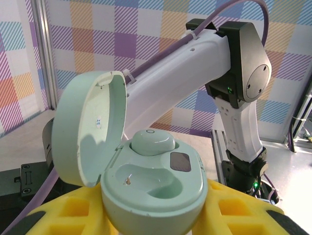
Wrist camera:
<question>Assess if pixel (42, 11) is at a larger distance from the camera than pixel (256, 58).</question>
<answer>Yes.</answer>
<question>What's the depth of pixel (17, 211) in this frame? Tell me briefly.</question>
<answer>Pixel (17, 211) sits 18.2 cm from the camera.</answer>
<question>For the log: distance between pixel (256, 58) and pixel (47, 22)? Tell me briefly.</question>
<answer>The 3D distance between pixel (256, 58) and pixel (47, 22) comes to 80.4 cm.</answer>
<question>In terms of depth, which comes first from the camera: pixel (283, 55) or pixel (226, 201)? Tell me briefly.</question>
<answer>Depth-wise, of pixel (283, 55) and pixel (226, 201), the nearer is pixel (226, 201).</answer>
